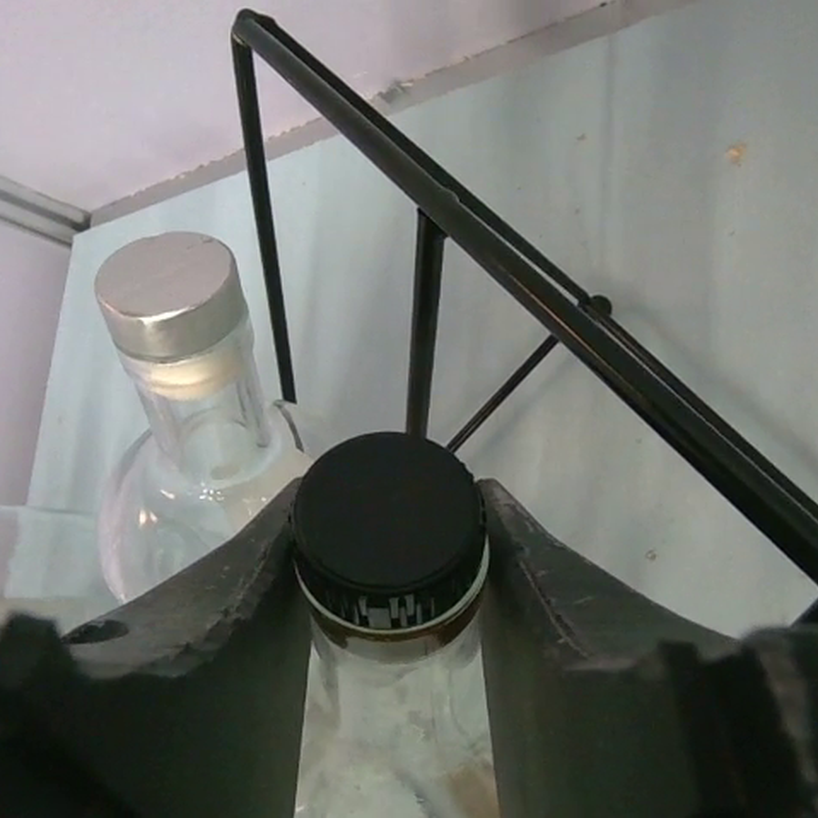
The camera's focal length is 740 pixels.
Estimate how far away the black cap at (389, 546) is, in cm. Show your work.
Real span ≈ 2.9 cm
Edge pixels: (377, 432), (399, 629)
Apparent span = √((399 − 377)² + (629 − 432)²) = 198 px
Distance = focal length × real span / apparent span = 740 × 2.9 / 198 = 10.8 cm
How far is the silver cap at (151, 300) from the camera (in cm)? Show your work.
Real span ≈ 3.1 cm
Edge pixels: (102, 313), (238, 279)
Apparent span = √((238 − 102)² + (313 − 279)²) = 140 px
Distance = focal length × real span / apparent span = 740 × 3.1 / 140 = 16.4 cm
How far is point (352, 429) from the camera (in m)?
0.404
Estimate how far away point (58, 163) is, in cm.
58.4
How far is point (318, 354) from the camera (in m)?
0.433
